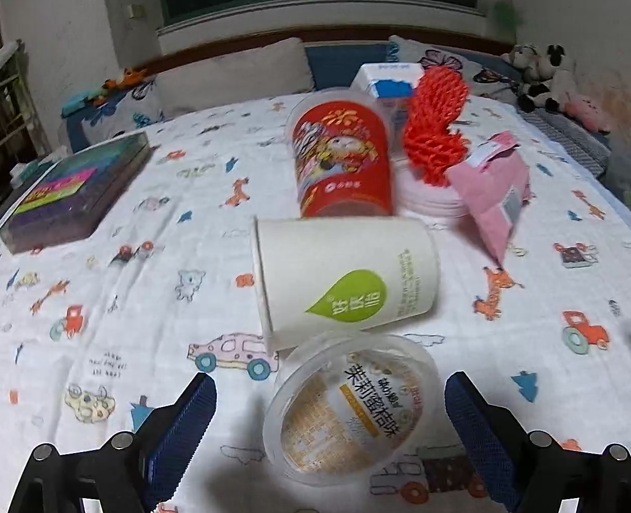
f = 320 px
the depth at the white paper cup at (345, 280), in metres? Approx. 0.127 m.
the depth at the cartoon-print cloth at (125, 270), in metres? Approx. 0.226 m.
the depth at the blue-and-white carton at (388, 83), in metres? Approx. 0.244 m.
the depth at the red tub at (342, 160), in metres? Approx. 0.183 m.
the depth at pixel (390, 366), in metres? Approx. 0.104 m.
the depth at pixel (241, 306), in metres? Approx. 0.188 m.
